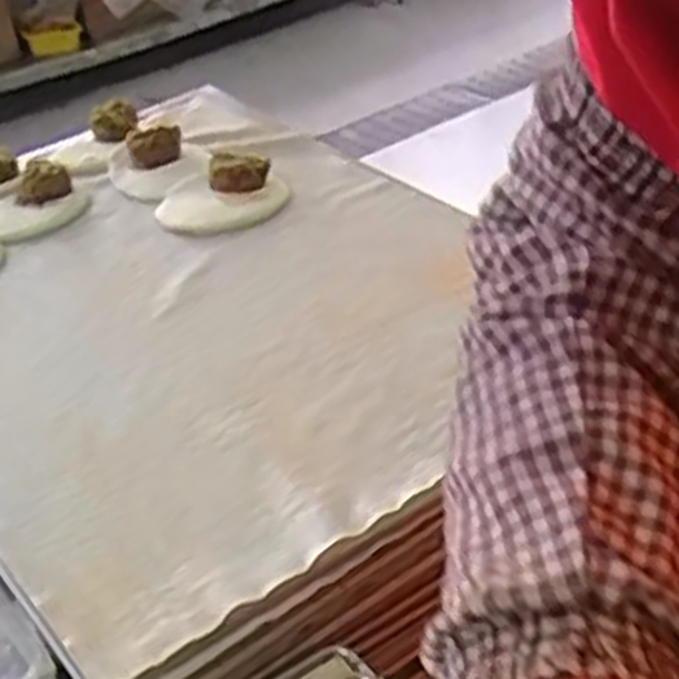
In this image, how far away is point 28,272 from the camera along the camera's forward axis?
79.1 centimetres

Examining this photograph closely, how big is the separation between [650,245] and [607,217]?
1.6 centimetres

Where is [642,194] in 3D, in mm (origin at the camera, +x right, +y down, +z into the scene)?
(94, -45, 334)

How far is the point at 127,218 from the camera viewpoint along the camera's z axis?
84.3 cm

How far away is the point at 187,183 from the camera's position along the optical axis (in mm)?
859

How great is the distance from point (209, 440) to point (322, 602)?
0.14m

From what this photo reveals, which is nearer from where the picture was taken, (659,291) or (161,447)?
(659,291)

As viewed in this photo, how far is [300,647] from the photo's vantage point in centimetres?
49.7

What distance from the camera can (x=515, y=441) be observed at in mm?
310

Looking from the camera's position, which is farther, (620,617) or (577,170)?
(577,170)

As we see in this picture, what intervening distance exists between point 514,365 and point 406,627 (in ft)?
0.86

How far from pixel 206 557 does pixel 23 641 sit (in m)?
0.10

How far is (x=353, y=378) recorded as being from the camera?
24.59 inches

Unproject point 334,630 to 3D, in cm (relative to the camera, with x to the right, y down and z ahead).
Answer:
(-0.2, 14.3, 51.0)

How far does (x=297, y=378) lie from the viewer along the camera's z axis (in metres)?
0.64

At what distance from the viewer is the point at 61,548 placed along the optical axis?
21.05 inches

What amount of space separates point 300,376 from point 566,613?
1.265 feet

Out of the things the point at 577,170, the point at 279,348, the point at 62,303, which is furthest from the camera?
the point at 62,303

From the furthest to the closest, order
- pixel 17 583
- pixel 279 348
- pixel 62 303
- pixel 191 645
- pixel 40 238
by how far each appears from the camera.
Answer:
pixel 40 238 → pixel 62 303 → pixel 279 348 → pixel 17 583 → pixel 191 645

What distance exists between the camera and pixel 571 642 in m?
0.26

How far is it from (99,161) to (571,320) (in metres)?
0.69

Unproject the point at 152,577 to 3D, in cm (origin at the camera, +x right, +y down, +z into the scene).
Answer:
(-9.0, 11.5, 50.7)

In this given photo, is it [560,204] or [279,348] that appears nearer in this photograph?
[560,204]
